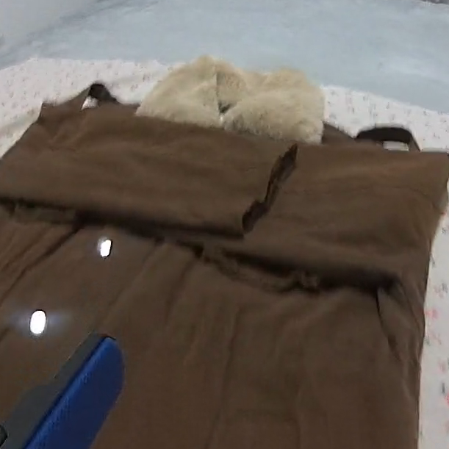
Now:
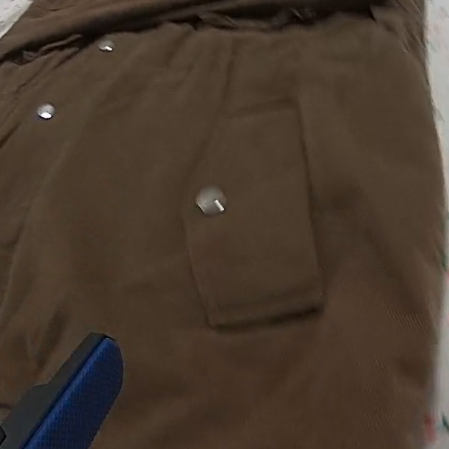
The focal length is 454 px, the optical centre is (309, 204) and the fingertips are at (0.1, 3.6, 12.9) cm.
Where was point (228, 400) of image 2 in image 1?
out of view
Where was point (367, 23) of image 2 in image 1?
[371, 309]
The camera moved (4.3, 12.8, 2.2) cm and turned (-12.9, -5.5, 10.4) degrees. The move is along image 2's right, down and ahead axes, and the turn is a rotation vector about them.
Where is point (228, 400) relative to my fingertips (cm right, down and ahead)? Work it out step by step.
In image 1: out of view, so can't triangulate
Estimated depth ~ 15.6 cm
Right of the camera ~ -3.0 cm
Down from the camera ~ 7.3 cm
From the fingertips = (right, down, depth) - fingertips = (-3.0, 7.3, 15.6) - (0.1, 3.6, 12.9) = (-3.1, 3.7, 2.7) cm
Between the fingers? no
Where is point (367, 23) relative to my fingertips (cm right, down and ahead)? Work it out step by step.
In image 1: (371, 309)
Lens distortion: too large to triangulate
Estimated depth ~ 30.7 cm
Right of the camera ~ 4.2 cm
Down from the camera ~ -13.1 cm
From the fingertips = (right, down, depth) - fingertips = (4.2, -13.1, 30.7) - (0.1, 3.6, 12.9) = (4.1, -16.7, 17.8) cm
Between the fingers? no
